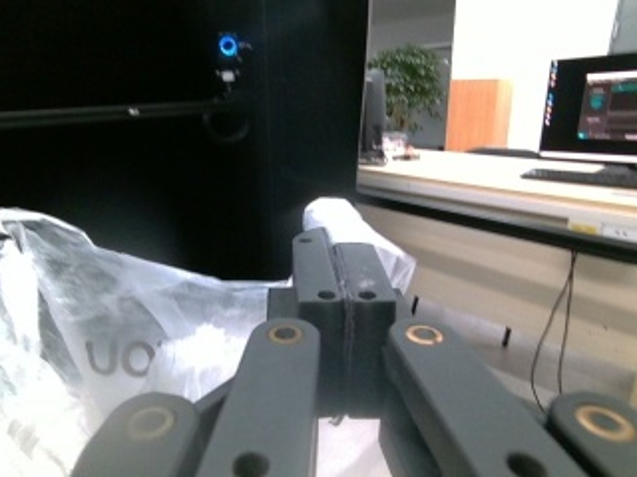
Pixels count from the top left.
Q1. How far do you reckon the spot at pixel [395, 98] is from the spot at [488, 179] in feet? No need to be exact.
A1. Roughly 12 ft

Q2. Of the spot at pixel [395, 98] and the spot at pixel [20, 86], which one is farther from the camera?
A2. The spot at pixel [395, 98]

Q3. how far away is the spot at [488, 179] from the camera in this shot
(Unit: feet) No need to be exact.
A3. Roughly 5 ft

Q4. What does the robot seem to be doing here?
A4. Handling something white, perhaps plastic

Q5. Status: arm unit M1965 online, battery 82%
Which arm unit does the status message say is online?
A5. M1965

Q6. I want to know how far the spot at pixel [375, 156] is from the camera. (Unit: feet) No need to be exact.
A6. Roughly 7 ft

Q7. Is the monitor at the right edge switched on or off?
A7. Switched on

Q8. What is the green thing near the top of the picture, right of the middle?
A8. It is a leafy plant.

